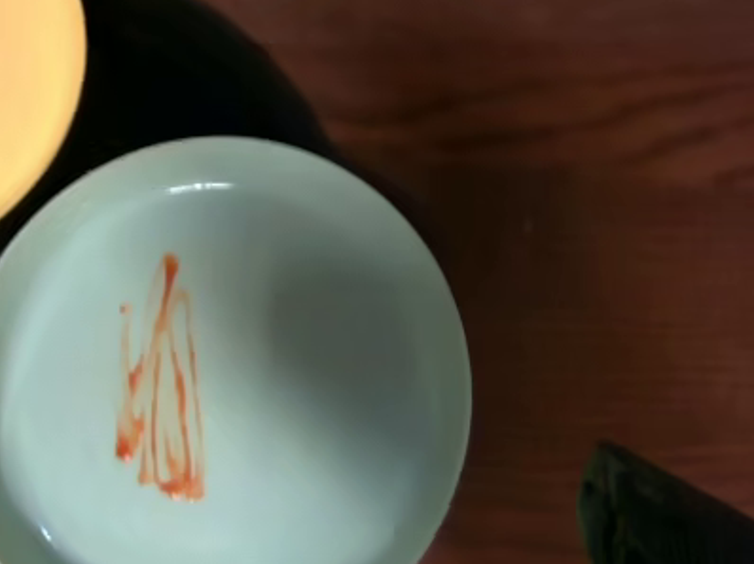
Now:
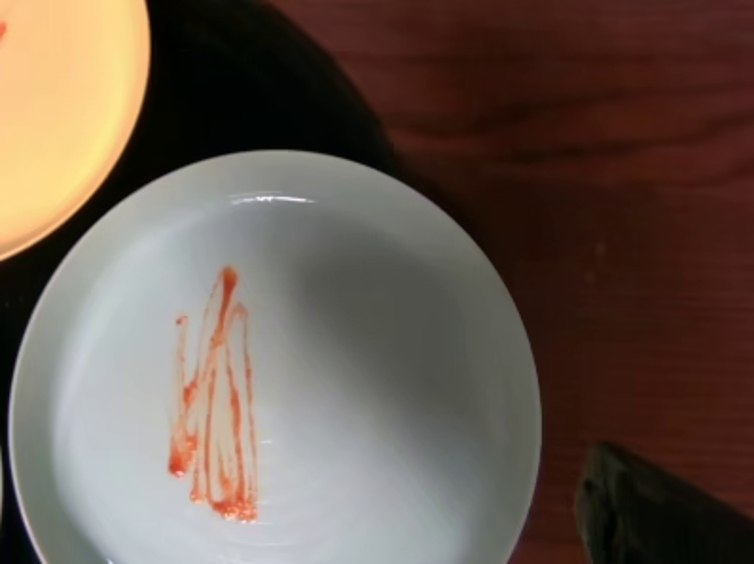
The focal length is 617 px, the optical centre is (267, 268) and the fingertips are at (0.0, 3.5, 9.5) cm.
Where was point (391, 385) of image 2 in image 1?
[329, 363]
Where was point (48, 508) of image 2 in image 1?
out of view
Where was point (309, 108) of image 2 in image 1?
[244, 98]
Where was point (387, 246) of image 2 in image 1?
[324, 229]
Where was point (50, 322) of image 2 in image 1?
out of view
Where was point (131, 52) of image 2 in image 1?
[69, 49]
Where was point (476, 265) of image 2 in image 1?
[413, 250]
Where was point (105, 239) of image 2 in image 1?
[45, 230]
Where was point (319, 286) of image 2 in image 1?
[259, 269]
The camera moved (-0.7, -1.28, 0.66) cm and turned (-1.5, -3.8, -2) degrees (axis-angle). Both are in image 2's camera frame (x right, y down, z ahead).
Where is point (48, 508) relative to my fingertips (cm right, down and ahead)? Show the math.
Match in image 1: out of view, so can't triangulate
Depth ~ 22.0 cm
Right of the camera = (x - centre x) * depth / focal length = (48 - 267) * 22.0 / 617 = -7.8 cm
Down from the camera = (y - centre y) * depth / focal length = (508 - 268) * 22.0 / 617 = 8.6 cm
From the fingertips = (right, down, depth) - fingertips = (-7.8, 8.6, 22.0) - (0.0, 3.5, 9.5) = (-7.8, 5.1, 12.5) cm
Would closing now pinch that exact spot? no
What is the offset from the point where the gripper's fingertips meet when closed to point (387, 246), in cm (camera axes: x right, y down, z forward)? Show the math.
Match in image 1: (324, 229)
Lens distortion: small
With the camera's turn undone = (324, 229) rotated by (1.5, 3.8, 2) degrees = (367, 215)
Shift in y = 215 - 246 = -31 px
Pixels from centre = 215 - 268 = -53 px
Depth = (focal length * move down - pixels from centre * move ahead) / shift = (617 * (-1.28) - (-53) * 0.66) / (-31) = (-789.76 - (-34.98)) / (-31) = -754.78 / (-31) = 24.3 cm
Right of the camera = (x - centre x) * depth / focal length = (387 - 267) * 24.3 / 617 = 4.7 cm
Down from the camera = (y - centre y) * depth / focal length = (246 - 268) * 24.3 / 617 = -0.9 cm
From the fingertips = (right, down, depth) - fingertips = (4.7, -0.9, 24.3) - (0.0, 3.5, 9.5) = (4.7, -4.4, 14.8) cm
Would closing now pinch that exact spot? no
